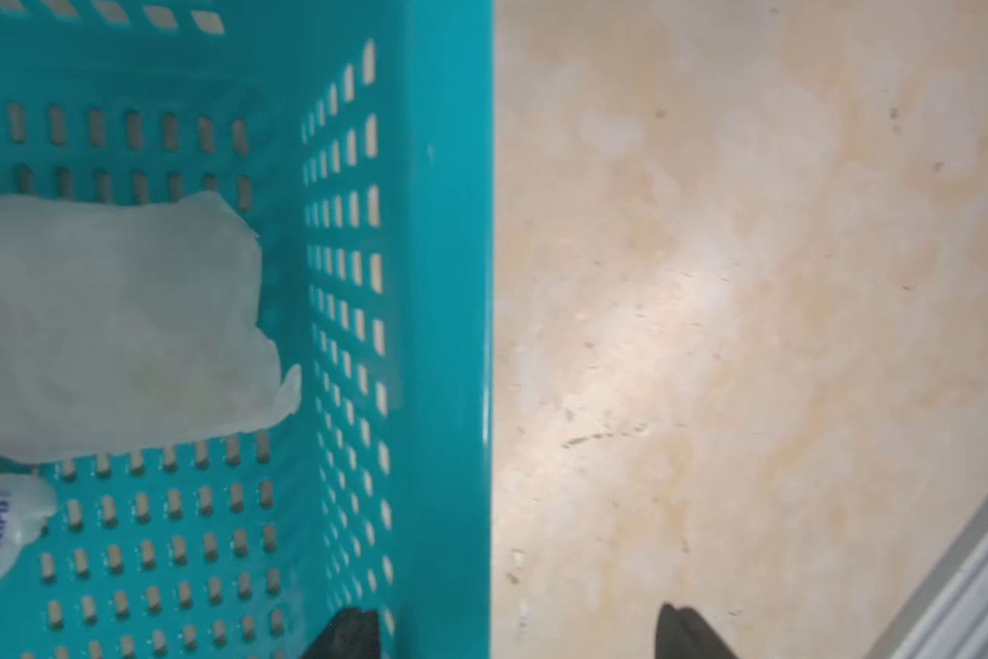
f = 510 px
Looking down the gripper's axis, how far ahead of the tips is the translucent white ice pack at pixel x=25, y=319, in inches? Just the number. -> 1.7
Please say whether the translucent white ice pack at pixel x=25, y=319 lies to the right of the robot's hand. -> no
